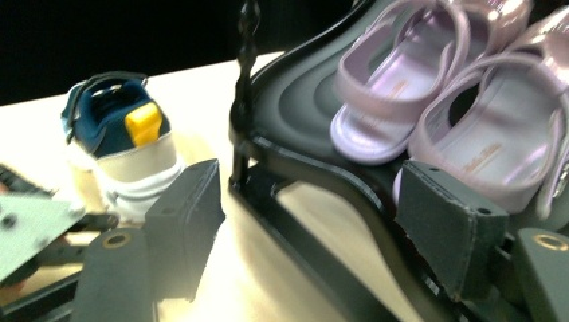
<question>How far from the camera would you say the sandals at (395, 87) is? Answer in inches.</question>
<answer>Its depth is about 8 inches.</answer>
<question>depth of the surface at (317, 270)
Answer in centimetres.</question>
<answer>Depth: 24 centimetres.</answer>
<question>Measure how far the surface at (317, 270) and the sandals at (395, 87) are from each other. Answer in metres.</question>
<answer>Just about 0.16 metres.</answer>
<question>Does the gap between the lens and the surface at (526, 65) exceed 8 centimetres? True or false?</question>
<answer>true</answer>
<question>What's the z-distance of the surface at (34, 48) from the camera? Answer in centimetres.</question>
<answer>That's 91 centimetres.</answer>
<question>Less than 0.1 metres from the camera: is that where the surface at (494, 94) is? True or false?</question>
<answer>false</answer>
